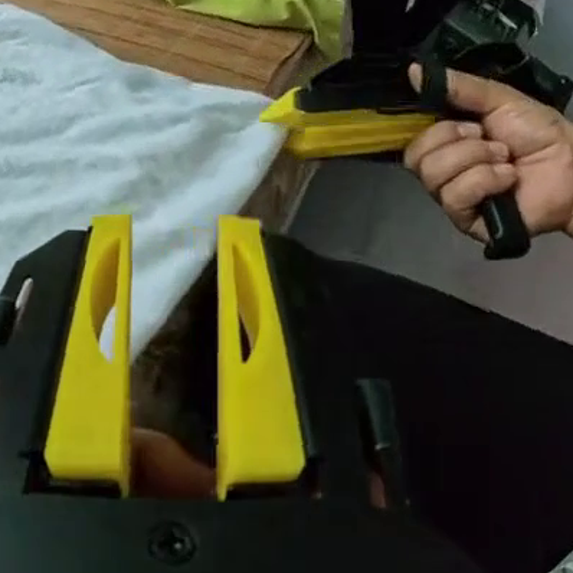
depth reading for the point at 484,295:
1.293 metres.
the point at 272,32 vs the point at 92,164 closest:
The point at 92,164.
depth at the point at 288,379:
0.082 metres.
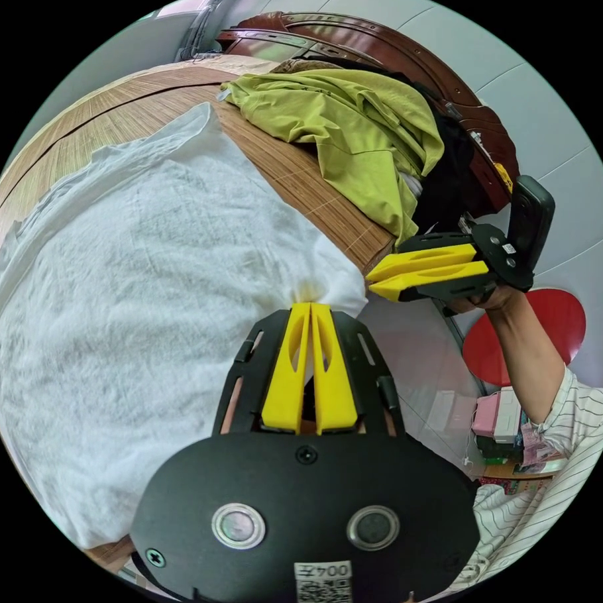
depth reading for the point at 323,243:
0.231 metres.
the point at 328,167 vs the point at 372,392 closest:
The point at 372,392.
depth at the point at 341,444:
0.046 metres.
